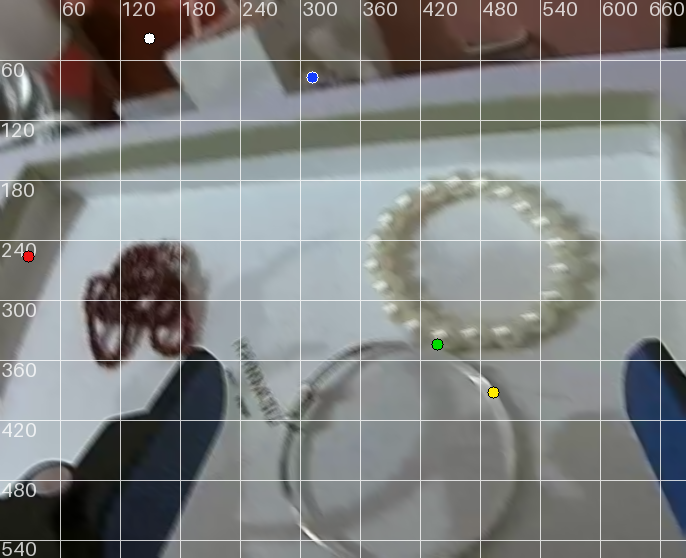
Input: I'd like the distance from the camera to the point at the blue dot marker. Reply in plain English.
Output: The point at the blue dot marker is at a depth of 0.55 m.
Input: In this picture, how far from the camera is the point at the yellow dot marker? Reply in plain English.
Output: The point at the yellow dot marker has a depth from the camera of 0.17 m.
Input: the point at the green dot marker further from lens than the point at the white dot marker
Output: no
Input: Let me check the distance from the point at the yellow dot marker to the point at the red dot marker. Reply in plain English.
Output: Measured in 3D, the distance from the point at the yellow dot marker to the point at the red dot marker is 0.23 m.
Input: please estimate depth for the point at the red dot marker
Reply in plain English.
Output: Along the camera's viewing axis, the point at the red dot marker is 0.27 m out.
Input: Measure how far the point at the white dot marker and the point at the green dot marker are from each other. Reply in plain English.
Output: The Euclidean distance from the point at the white dot marker to the point at the green dot marker measures 0.53 m.
